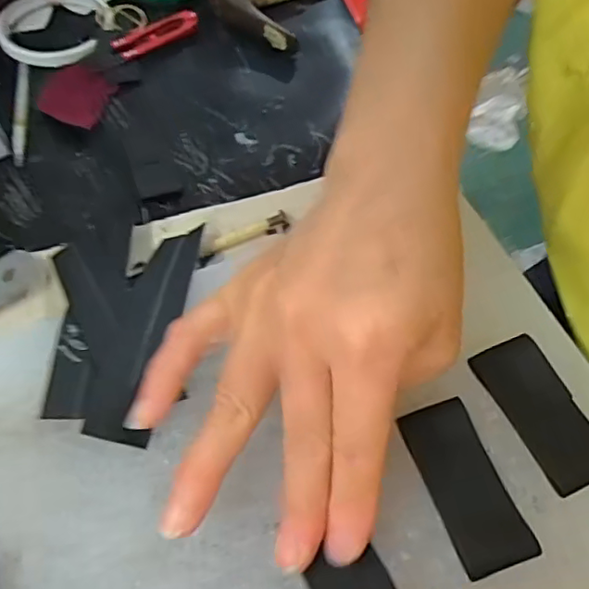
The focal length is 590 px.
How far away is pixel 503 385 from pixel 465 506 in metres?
0.051

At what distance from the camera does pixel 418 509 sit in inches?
8.37

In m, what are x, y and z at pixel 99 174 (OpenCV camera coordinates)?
(-0.125, -0.077, 0.377)

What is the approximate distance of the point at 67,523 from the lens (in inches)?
8.50

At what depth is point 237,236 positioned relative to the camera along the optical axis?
0.310m

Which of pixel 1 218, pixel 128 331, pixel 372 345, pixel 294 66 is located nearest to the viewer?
pixel 372 345

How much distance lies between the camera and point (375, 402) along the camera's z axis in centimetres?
18.1

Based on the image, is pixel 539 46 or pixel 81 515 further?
pixel 539 46

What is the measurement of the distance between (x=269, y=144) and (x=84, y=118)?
0.445 feet

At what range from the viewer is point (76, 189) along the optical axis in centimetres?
37.2

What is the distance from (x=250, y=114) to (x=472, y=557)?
1.008 ft

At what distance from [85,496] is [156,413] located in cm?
4.8

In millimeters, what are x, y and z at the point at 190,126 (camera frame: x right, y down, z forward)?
(-71, -114, 399)

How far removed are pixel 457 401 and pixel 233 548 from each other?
0.100 metres

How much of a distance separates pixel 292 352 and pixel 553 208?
164 mm

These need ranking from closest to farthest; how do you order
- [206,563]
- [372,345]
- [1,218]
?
[372,345]
[206,563]
[1,218]

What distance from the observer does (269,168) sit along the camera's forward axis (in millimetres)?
370

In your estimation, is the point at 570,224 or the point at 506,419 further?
the point at 570,224

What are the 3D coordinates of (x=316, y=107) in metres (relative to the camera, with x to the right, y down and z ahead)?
(0.015, -0.126, 0.399)

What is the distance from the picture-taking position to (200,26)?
45.2 centimetres

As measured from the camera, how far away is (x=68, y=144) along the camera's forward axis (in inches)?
15.59

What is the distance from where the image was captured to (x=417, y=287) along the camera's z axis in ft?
0.629

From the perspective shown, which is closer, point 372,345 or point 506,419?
point 372,345
